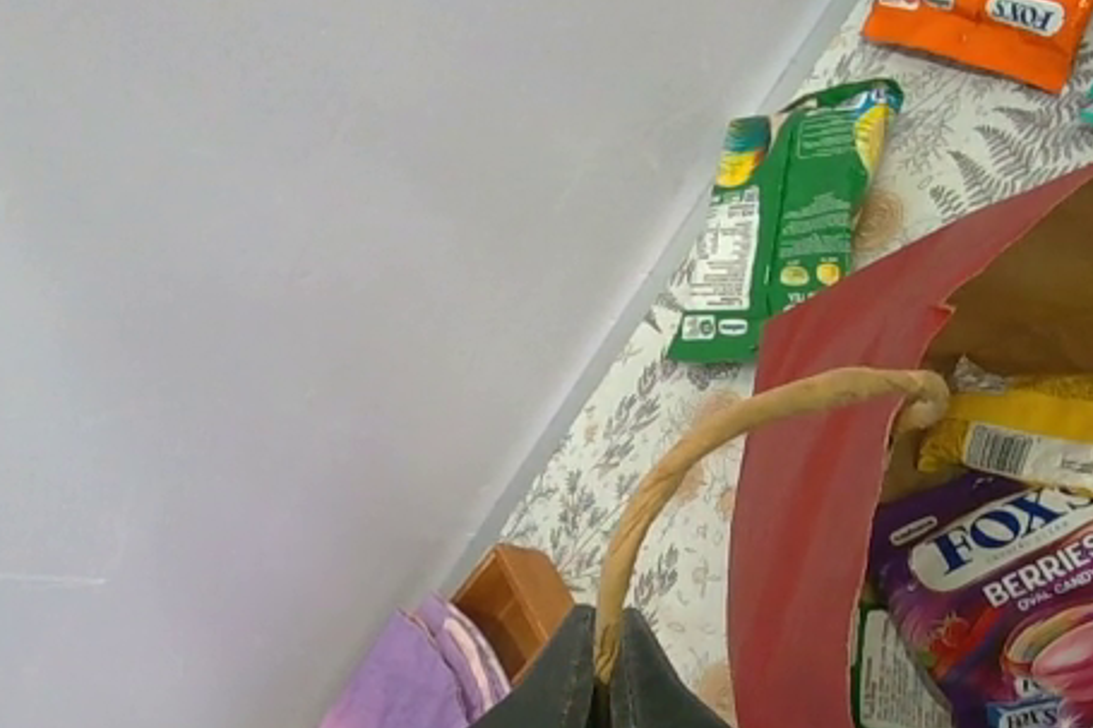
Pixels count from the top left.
Q: Compared with the yellow packet at pixel (1086, 433), which side is the green packet at pixel (793, 174) on in the image, left or right?
A: left
Q: To land on the green packet at pixel (793, 174), should the yellow packet at pixel (1086, 433) move up or down on screen?
A: up
